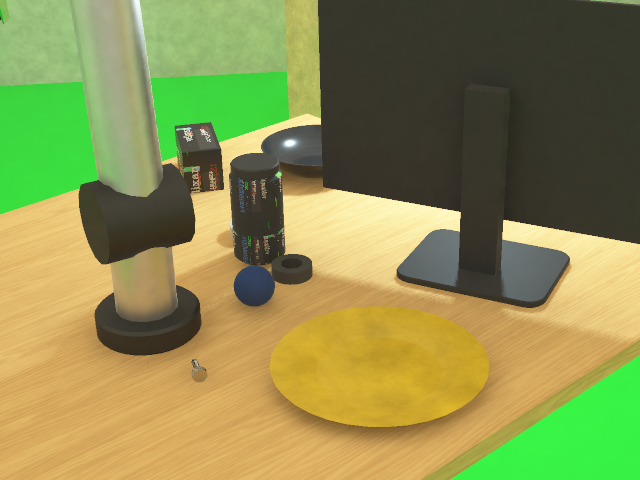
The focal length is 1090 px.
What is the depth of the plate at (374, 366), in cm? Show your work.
Actual span ≈ 26.6 cm
Edges: (270, 366), (488, 366)
Span in the image = 488 - 270 = 218 px
Distance = focal length * actual span / span in the image = 1090 * 26.6 / 218 = 133.0 cm
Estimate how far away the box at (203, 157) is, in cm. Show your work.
Actual span ≈ 7.8 cm
Edges: (177, 160), (221, 155)
Span in the image = sqrt((221 - 177)^2 + (160 - 155)^2) = 44 px
Distance = focal length * actual span / span in the image = 1090 * 7.8 / 44 = 193.2 cm
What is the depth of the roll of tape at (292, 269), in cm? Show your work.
Actual span ≈ 5.7 cm
Edges: (271, 269), (311, 269)
Span in the image = 311 - 271 = 40 px
Distance = focal length * actual span / span in the image = 1090 * 5.7 / 40 = 155.3 cm
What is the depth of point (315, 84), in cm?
299.5
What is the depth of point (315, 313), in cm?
148.6
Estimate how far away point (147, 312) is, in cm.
140.4
